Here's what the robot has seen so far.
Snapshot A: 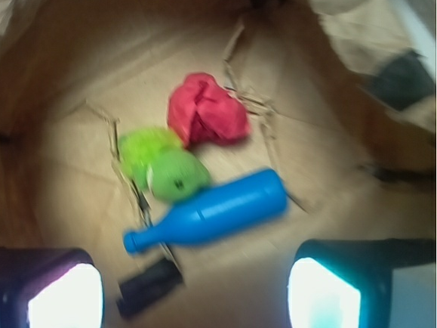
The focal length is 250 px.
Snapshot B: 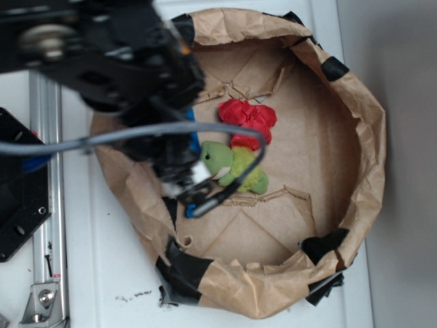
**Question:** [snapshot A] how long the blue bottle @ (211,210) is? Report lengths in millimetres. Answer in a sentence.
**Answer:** The maximum extent of the blue bottle @ (211,210) is roughly 110 millimeters.

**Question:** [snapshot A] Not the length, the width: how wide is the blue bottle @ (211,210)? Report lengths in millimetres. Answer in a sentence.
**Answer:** A gripper closing on the blue bottle @ (211,210) needs an opening of about 31 millimeters.

